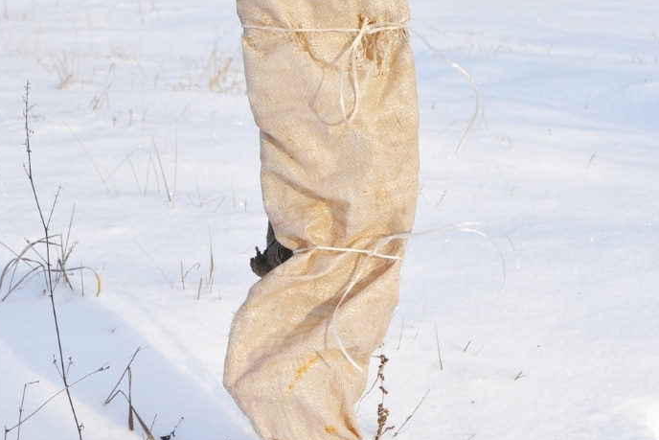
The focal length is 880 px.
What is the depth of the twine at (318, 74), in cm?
126.4
